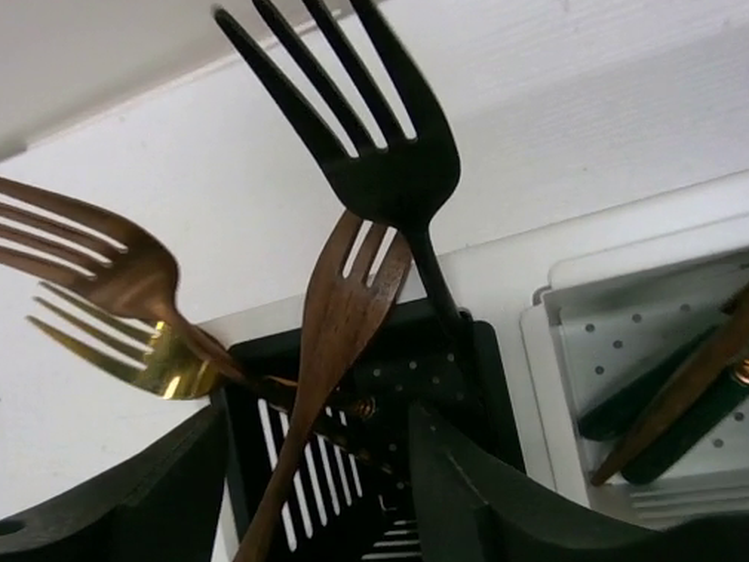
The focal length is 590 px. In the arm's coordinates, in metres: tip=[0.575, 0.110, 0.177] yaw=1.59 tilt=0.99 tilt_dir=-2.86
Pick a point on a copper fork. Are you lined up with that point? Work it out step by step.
Copper fork: at (140, 275)
Going straight down, the gripper lands at: (330, 413)
Gap right in the picture ≈ -0.040 m
Gap up in the picture ≈ 0.036 m
Picture right, in the arm's axes = (cos(yaw), sin(yaw)) = (cos(1.59), sin(1.59)) = (-0.019, 1.000)
Picture up, in the arm's axes = (-sin(yaw), cos(yaw)) = (-1.000, -0.019)
Move = gap right × picture right + gap up × picture up = -0.040 × (-0.019, 1.000) + 0.036 × (-1.000, -0.019) = (-0.035, -0.041) m
New position = tip + move = (0.575, 0.110) + (-0.035, -0.041) = (0.540, 0.069) m
Distance to move = √((-0.035)² + (-0.041)²) = 0.054 m
Lined up (within 0.02 m)? 0.054 ≥ 0.02, so no
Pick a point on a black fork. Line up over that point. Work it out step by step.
Black fork: at (404, 180)
Going straight down, the gripper lands at: (330, 413)
Gap right in the picture ≈ 0.031 m
Gap up in the picture ≈ 0.049 m
Picture right, in the arm's axes = (cos(yaw), sin(yaw)) = (cos(1.59), sin(1.59)) = (-0.019, 1.000)
Picture up, in the arm's axes = (-sin(yaw), cos(yaw)) = (-1.000, -0.019)
Move = gap right × picture right + gap up × picture up = 0.031 × (-0.019, 1.000) + 0.049 × (-1.000, -0.019) = (-0.050, 0.030) m
New position = tip + move = (0.575, 0.110) + (-0.050, 0.030) = (0.525, 0.140) m
Distance to move = √((-0.050)² + 0.030²) = 0.058 m
Lined up before the move (within 0.02 m)? 0.058 ≥ 0.02, so no
